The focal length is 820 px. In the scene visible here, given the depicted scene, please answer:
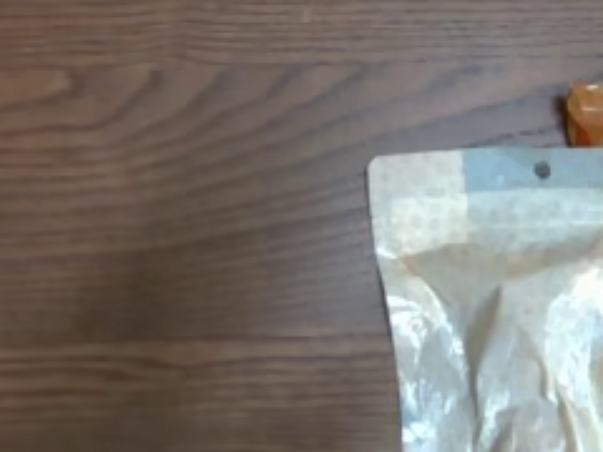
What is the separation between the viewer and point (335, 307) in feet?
1.25

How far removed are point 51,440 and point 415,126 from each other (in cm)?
22.0

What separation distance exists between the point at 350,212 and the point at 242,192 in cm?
5.0

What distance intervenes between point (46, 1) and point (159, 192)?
9.7 centimetres

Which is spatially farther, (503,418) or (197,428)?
(197,428)

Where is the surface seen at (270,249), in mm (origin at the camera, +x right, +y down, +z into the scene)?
(-13, 12, 383)

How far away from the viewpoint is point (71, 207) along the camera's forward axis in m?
0.39

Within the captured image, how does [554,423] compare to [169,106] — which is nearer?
[554,423]

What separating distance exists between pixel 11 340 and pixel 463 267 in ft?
0.68

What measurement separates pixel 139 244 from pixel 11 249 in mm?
56

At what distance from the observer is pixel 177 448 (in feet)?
1.25

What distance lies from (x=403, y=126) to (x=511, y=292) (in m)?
0.10

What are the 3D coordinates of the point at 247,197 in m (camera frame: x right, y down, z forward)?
(-0.023, -0.012, 0.385)

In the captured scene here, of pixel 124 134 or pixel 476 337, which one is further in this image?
pixel 124 134

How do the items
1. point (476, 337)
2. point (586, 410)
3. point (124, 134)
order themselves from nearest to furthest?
point (586, 410)
point (476, 337)
point (124, 134)

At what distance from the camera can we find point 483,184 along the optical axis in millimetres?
367

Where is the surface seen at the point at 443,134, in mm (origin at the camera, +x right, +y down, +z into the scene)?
(67, -43, 384)

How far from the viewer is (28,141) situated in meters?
0.39

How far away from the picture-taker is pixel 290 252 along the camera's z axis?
0.38 m

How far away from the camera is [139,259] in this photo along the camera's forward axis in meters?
0.39

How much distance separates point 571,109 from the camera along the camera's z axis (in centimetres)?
36.9

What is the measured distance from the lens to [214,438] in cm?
37.9

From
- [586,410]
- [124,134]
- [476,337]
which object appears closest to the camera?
[586,410]
